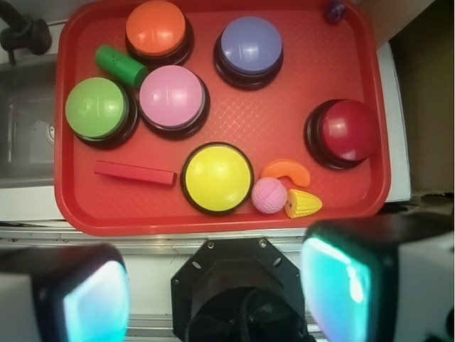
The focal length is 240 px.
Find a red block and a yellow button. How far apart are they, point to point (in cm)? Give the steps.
Red block: at (136, 173), depth ≈ 26.3 cm
Yellow button: at (217, 176), depth ≈ 24.6 cm
Gap in the image plane ≈ 9.1 cm
Depth gap = 26.3 - 24.6 = 1.7 cm
Straight-line distance = sqrt(gap in the image plane^2 + depth gap^2) = sqrt(9.1^2 + 1.7^2) = 9.3 cm
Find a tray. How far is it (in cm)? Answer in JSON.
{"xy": [284, 136], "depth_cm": 28.5}
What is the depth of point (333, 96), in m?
0.290
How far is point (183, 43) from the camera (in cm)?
26.7
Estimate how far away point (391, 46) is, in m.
0.303
